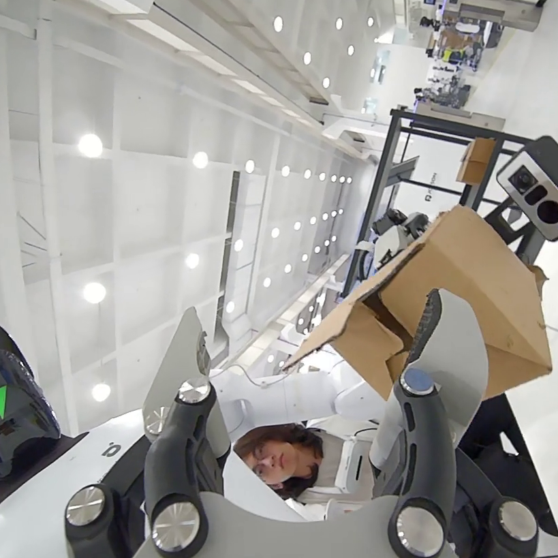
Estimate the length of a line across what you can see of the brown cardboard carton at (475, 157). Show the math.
Actual span ≈ 18.1 cm
Edge pixels: (468, 183), (482, 138)
Apparent span = sqrt((482 - 468)^2 + (183 - 138)^2) = 47 px
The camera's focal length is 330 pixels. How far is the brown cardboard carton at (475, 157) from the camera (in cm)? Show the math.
Distance from the camera = focal length * actual span / apparent span = 330 * 18.1 / 47 = 127.1 cm
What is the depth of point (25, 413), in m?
0.43
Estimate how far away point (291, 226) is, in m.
6.13
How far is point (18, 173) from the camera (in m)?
2.68
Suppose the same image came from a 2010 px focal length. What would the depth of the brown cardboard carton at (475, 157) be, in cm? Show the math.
Distance from the camera = focal length * actual span / apparent span = 2010 * 18.1 / 47 = 774.1 cm
